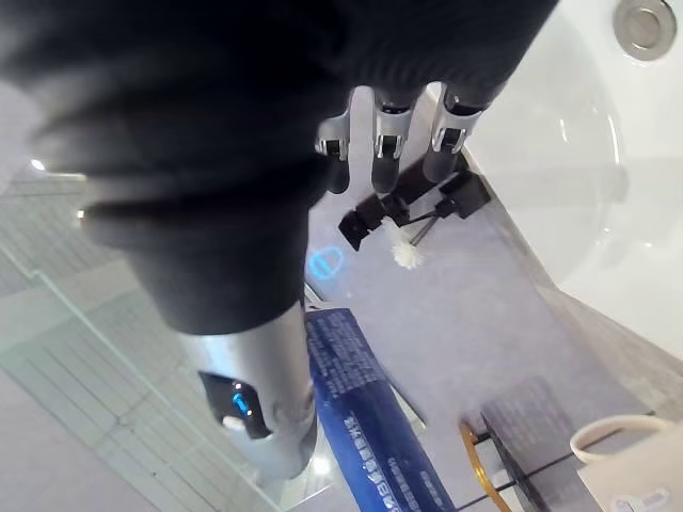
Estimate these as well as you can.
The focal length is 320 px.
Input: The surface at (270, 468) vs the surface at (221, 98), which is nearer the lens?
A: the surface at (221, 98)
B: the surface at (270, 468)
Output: A
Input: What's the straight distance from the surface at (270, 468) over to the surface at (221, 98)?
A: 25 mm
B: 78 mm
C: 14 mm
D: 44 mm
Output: B
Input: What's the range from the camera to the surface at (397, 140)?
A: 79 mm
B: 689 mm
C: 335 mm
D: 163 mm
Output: D
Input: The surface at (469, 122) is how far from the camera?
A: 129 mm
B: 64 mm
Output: A
